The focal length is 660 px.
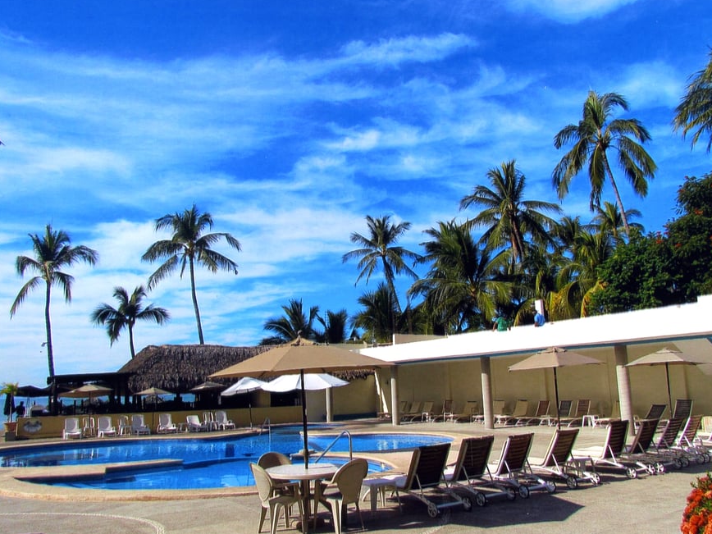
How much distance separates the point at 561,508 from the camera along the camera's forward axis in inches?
292

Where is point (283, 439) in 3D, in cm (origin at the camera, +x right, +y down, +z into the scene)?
(-238, 564, 2147)

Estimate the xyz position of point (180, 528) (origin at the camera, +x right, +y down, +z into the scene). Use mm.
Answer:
(-1860, 2779, 6956)

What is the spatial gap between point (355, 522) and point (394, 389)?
55.3 feet

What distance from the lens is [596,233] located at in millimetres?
34492

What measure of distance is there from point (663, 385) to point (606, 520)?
50.8 feet

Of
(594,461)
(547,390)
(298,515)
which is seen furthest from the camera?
(547,390)

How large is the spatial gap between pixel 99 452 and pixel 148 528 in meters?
13.9

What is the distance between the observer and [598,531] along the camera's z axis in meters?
6.26

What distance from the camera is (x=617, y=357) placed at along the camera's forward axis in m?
16.3

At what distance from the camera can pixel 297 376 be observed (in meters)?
8.87

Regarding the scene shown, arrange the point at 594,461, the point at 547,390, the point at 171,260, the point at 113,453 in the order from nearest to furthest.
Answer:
the point at 594,461
the point at 113,453
the point at 547,390
the point at 171,260

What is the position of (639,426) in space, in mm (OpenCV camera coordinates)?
(4333, 2447, 10066)

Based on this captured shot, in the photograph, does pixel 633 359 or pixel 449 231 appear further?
pixel 449 231

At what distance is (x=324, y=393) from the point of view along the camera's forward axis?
1137 inches

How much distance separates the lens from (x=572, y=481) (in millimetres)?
8658

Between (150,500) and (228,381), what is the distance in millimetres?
18897

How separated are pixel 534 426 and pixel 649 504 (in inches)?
532

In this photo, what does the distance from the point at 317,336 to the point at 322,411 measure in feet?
35.7

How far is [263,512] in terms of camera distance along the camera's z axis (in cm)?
685

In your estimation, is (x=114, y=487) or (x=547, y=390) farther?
(x=547, y=390)

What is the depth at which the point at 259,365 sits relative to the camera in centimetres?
758

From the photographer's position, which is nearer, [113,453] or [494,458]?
[494,458]
